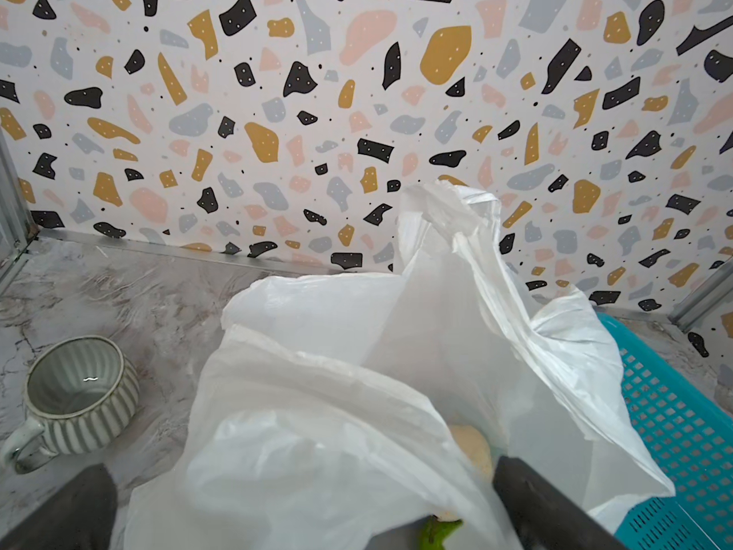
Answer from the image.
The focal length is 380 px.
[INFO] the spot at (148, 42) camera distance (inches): 16.4
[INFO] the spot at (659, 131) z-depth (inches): 23.6
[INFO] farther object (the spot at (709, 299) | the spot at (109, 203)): spot at (709, 299)
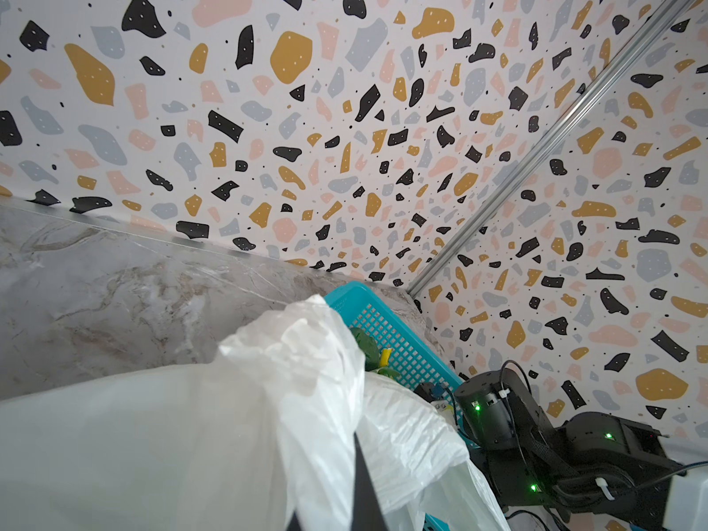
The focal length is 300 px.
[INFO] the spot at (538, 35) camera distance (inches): 22.9
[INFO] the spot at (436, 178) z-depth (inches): 28.1
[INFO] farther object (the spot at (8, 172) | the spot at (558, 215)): spot at (558, 215)
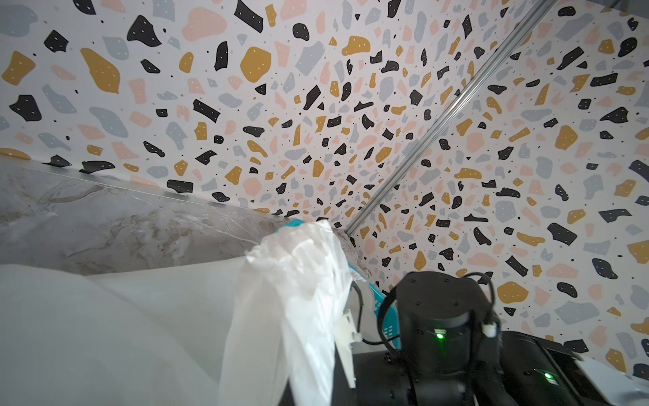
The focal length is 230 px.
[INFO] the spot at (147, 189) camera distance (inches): 20.0
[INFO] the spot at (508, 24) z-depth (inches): 25.7
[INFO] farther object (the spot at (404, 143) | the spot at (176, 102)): spot at (404, 143)
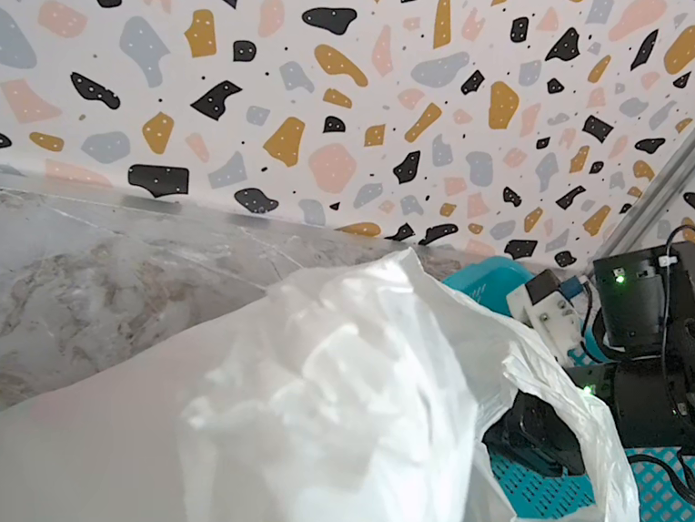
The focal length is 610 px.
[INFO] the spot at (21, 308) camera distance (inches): 18.3
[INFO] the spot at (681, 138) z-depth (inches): 32.0
